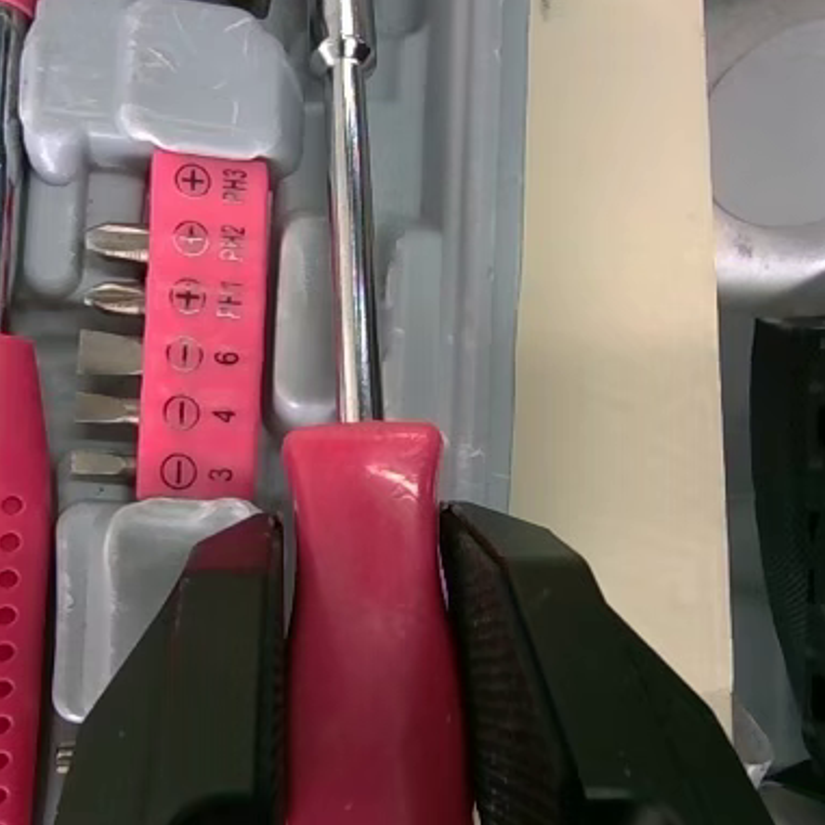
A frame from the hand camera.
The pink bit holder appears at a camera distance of 12.0 centimetres.
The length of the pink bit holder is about 4.9 centimetres.
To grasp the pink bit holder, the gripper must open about 1.7 centimetres.
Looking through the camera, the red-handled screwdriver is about 8.5 centimetres away.
